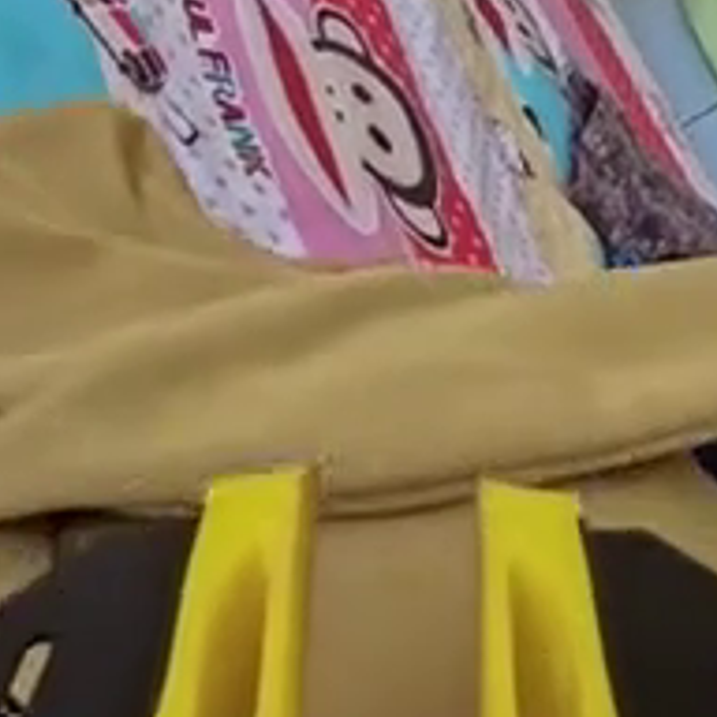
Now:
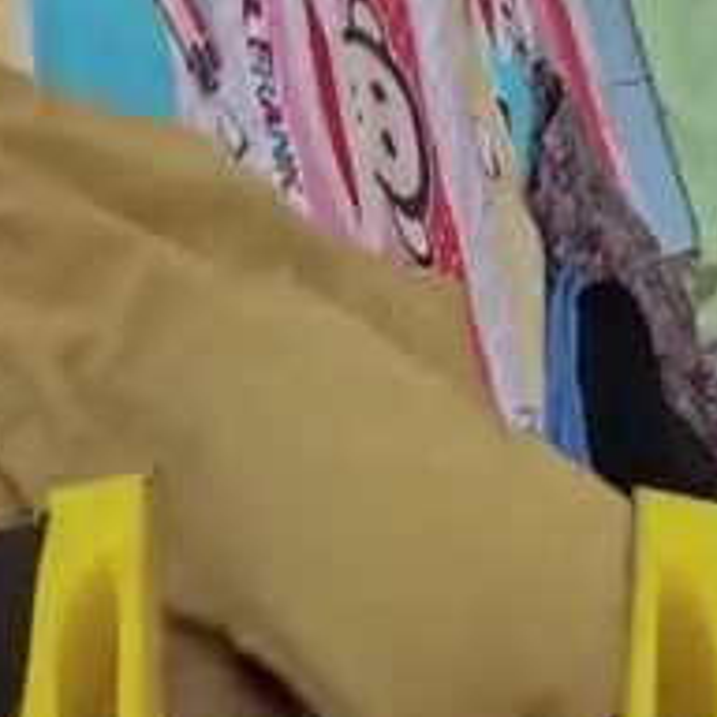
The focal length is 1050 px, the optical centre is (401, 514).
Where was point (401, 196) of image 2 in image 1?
[400, 185]
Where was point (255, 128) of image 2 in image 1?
[210, 123]
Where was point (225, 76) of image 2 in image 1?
[170, 79]
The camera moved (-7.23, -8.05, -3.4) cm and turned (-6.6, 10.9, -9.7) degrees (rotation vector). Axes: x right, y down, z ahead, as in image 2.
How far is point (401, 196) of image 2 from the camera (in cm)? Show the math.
Match in image 1: (400, 185)
Lens distortion: too large to triangulate
Estimated depth: about 59.9 cm
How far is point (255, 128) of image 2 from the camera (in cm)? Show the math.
Match in image 1: (210, 123)
Lens distortion: too large to triangulate
Estimated depth: about 46.2 cm
